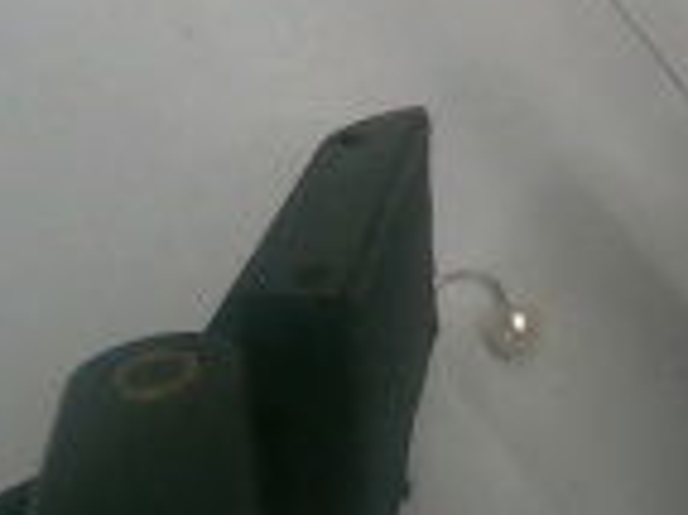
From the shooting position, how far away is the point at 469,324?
11.7 cm

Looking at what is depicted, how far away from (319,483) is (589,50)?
70mm

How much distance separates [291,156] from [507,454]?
0.140 feet

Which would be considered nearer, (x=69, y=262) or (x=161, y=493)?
(x=161, y=493)

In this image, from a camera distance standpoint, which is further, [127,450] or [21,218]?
[21,218]

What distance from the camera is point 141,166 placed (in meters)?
0.130

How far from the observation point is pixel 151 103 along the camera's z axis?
0.132 meters

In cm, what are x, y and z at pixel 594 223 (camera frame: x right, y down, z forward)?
(2.9, -0.4, 11.8)

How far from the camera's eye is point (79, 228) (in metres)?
0.129

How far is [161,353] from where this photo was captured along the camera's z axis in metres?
0.073

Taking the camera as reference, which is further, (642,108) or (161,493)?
(642,108)

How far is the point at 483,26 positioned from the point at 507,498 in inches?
2.20

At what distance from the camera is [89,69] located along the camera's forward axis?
0.442 ft

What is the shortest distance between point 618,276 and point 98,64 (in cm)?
6.8

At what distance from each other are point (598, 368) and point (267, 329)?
5.2 cm

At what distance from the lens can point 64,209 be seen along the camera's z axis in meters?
0.130

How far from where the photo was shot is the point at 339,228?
8.0cm

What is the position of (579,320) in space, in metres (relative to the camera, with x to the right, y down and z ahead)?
(0.026, 0.007, 0.115)

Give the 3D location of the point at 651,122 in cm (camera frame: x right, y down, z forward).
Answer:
(3.6, -1.6, 12.0)

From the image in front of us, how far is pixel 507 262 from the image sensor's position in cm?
11.8

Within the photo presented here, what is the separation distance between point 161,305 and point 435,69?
42 millimetres
